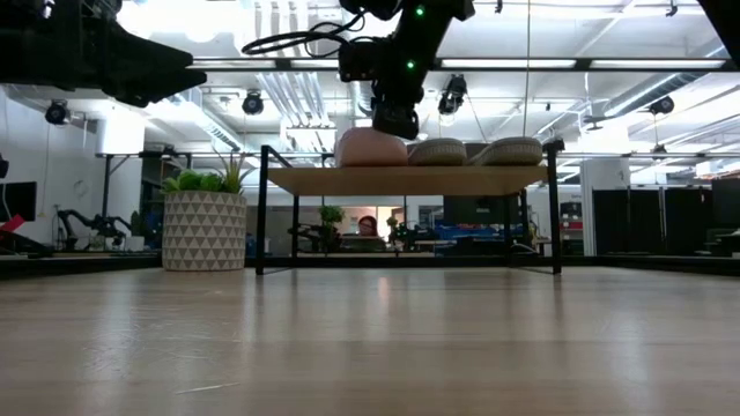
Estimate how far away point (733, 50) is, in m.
0.401
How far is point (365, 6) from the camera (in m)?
0.439
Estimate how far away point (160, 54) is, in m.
0.377
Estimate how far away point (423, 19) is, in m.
0.409
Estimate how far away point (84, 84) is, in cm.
39.6
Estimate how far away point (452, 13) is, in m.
0.400
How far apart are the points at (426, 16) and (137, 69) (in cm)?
29.9
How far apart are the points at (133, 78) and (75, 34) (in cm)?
6.0
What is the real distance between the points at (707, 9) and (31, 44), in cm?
70.0
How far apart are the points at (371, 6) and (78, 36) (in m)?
0.287
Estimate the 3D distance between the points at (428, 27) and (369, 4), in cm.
7.6
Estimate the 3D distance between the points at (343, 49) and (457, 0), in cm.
14.6
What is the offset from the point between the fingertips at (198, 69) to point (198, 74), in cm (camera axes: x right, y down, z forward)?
-1.4, -0.6, 3.0
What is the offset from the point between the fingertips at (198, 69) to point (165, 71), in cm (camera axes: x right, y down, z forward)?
-1.3, 1.7, -4.3
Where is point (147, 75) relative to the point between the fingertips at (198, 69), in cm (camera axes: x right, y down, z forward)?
-2.9, 2.3, -4.8
